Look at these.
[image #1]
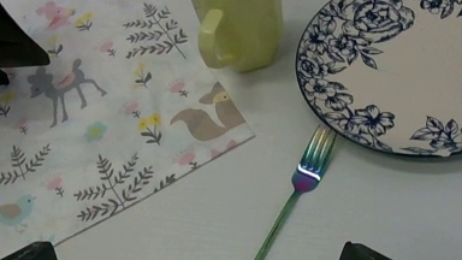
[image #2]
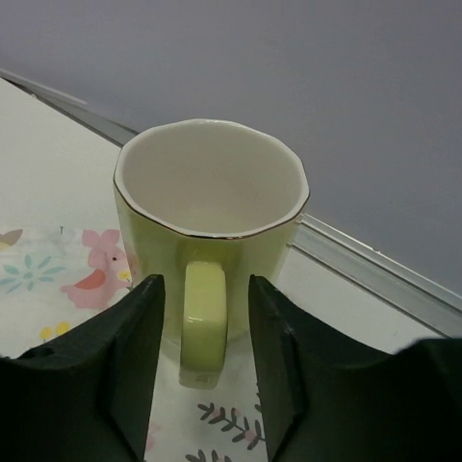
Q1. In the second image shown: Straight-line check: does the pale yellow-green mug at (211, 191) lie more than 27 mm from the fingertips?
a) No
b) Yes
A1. b) Yes

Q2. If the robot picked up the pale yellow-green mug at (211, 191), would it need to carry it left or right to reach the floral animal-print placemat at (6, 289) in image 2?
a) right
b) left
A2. b) left

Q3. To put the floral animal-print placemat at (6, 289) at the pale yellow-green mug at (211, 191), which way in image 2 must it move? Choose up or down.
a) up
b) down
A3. a) up

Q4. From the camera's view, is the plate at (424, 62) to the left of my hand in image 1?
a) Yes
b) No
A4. b) No

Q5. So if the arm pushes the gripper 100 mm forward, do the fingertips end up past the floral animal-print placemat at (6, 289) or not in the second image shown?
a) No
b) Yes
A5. b) Yes

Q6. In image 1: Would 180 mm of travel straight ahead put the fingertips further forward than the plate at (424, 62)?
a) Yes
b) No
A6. b) No

